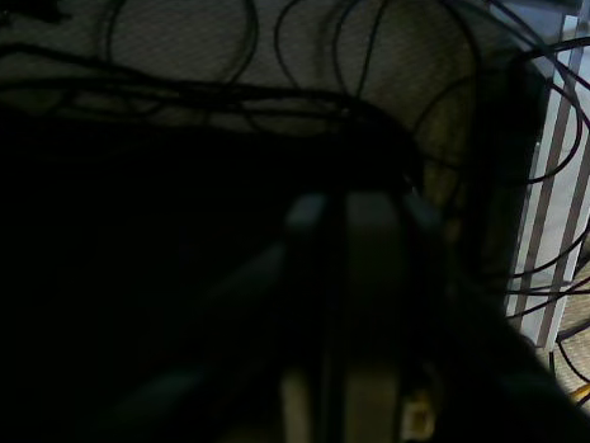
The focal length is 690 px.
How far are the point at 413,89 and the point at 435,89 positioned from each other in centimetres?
2.0

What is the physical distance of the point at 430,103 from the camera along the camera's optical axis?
2.059ft

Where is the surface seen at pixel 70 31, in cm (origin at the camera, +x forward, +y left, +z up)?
(64.0, 19.4, 16.4)

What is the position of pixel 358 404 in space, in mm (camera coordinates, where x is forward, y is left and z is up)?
(89, -9, -24)

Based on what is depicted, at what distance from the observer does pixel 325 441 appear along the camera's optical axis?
0.091 meters

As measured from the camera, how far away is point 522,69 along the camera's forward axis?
0.583 m

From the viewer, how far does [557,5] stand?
1.636ft

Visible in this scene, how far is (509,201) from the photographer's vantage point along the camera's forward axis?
606mm

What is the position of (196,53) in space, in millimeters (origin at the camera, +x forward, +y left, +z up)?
(638, 85, 146)

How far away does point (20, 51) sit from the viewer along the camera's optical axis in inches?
25.60

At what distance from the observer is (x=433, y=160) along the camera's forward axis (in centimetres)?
65.0

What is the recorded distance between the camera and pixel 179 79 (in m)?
0.650

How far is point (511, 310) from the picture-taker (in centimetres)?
64.4
